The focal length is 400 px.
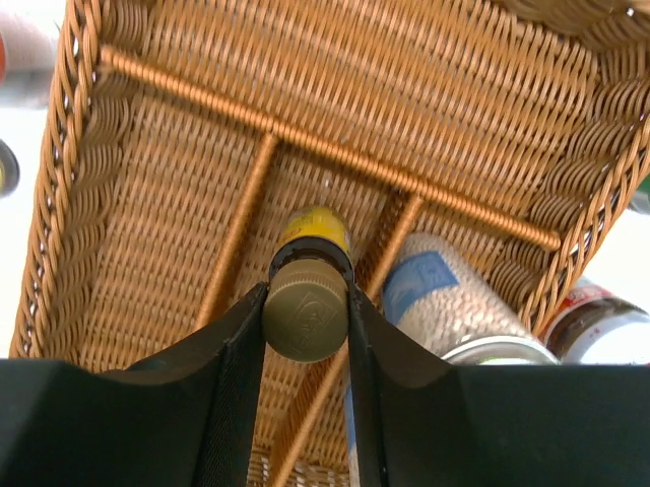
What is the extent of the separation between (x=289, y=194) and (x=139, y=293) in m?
0.134

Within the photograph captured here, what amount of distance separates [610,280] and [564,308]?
9.5 centimetres

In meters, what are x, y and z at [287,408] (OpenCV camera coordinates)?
(-0.031, 0.130, 0.324)

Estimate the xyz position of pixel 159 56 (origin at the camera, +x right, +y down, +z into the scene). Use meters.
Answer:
(-0.098, -0.115, 0.234)

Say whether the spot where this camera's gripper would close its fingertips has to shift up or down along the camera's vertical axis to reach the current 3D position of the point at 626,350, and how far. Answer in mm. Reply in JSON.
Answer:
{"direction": "down", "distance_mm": 36}

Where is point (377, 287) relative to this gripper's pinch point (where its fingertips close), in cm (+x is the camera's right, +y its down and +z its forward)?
(3.6, 0.6, 8.2)

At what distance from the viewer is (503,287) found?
262 mm

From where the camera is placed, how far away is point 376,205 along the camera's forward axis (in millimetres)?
268

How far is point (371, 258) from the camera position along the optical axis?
0.254m

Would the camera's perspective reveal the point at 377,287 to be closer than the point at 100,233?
Yes

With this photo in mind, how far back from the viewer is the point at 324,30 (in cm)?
23.1

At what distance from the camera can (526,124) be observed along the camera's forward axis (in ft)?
0.814

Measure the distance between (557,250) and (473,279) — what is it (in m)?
0.064

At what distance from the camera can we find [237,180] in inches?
10.22

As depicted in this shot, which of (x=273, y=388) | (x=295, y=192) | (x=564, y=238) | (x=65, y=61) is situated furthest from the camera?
(x=273, y=388)

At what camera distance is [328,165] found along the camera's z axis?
25.8 centimetres

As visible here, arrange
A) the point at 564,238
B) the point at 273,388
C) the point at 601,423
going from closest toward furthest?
the point at 601,423
the point at 564,238
the point at 273,388

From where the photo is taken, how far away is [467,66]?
23.7 cm

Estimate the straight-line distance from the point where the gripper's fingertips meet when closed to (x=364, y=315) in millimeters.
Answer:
41

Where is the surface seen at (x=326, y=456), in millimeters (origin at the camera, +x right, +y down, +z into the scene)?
(1, 178, 341)

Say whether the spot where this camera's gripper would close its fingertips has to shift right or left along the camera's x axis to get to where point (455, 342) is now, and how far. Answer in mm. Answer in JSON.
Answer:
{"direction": "right", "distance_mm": 55}

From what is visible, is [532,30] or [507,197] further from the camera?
[507,197]

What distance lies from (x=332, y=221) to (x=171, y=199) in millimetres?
125

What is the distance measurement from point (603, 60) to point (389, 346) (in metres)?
0.243

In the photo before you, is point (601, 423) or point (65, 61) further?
point (65, 61)

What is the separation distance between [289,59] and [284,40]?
1.1 centimetres

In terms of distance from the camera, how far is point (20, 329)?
237 mm
